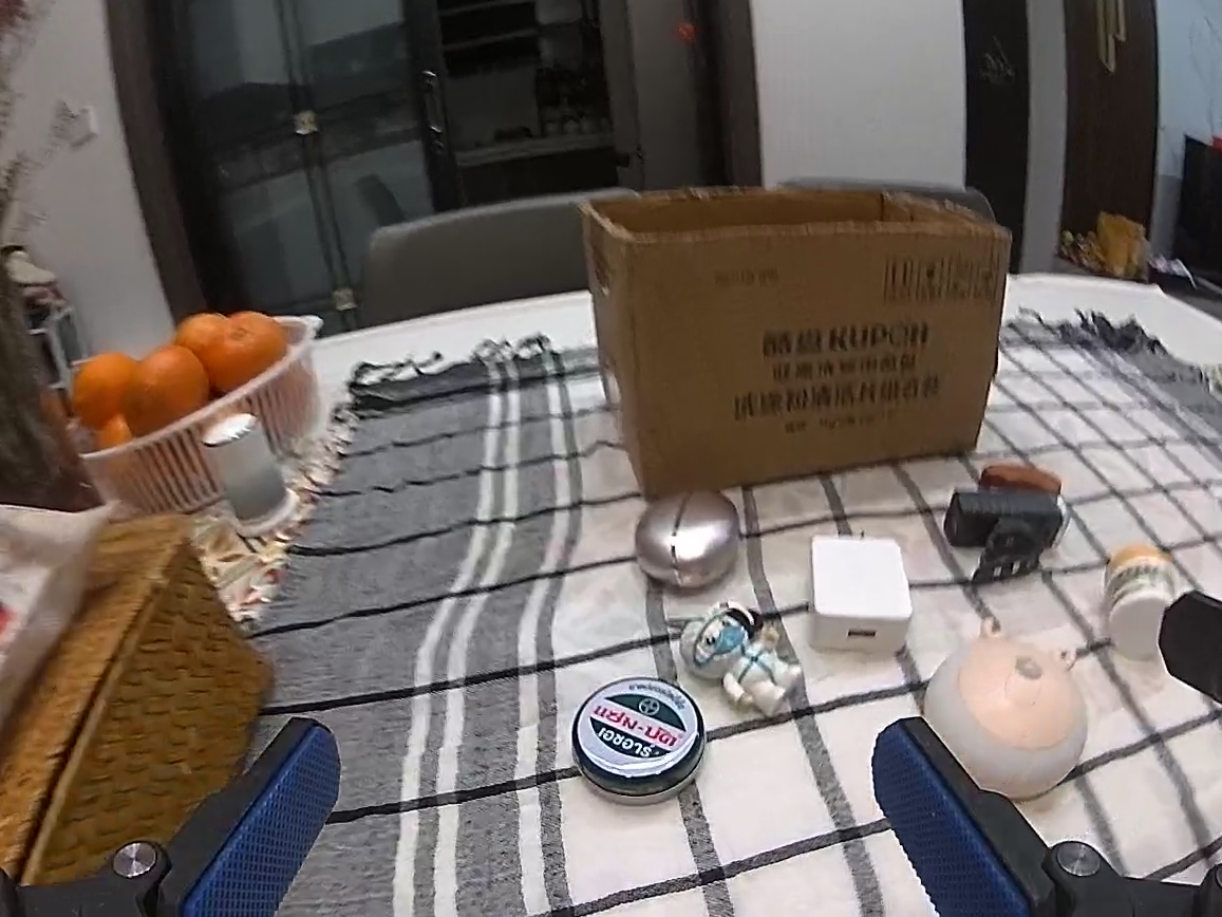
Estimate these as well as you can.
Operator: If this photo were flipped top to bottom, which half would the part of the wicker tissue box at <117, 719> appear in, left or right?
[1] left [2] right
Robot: [1]
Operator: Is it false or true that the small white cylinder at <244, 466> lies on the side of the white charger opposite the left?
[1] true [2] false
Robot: [2]
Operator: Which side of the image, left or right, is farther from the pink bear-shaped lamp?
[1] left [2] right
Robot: [1]
